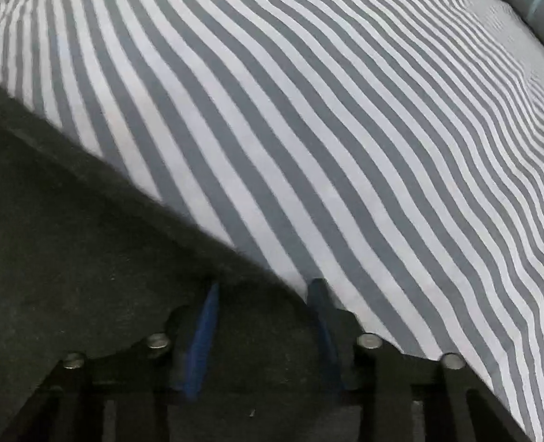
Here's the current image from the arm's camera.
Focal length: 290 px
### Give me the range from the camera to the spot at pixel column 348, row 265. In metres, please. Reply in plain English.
From where the picture was taken, the spot at pixel column 348, row 265 is about 0.132m away.

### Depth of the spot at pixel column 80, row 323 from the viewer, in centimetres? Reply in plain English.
The spot at pixel column 80, row 323 has a depth from the camera of 10.8cm.

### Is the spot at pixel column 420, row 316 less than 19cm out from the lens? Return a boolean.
true

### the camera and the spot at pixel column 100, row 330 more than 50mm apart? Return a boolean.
true

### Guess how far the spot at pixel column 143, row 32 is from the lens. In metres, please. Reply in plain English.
From the lens, the spot at pixel column 143, row 32 is about 0.152m away.

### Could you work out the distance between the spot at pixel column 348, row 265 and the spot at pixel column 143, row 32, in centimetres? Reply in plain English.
Between the spot at pixel column 348, row 265 and the spot at pixel column 143, row 32, the distance is 19.4cm.

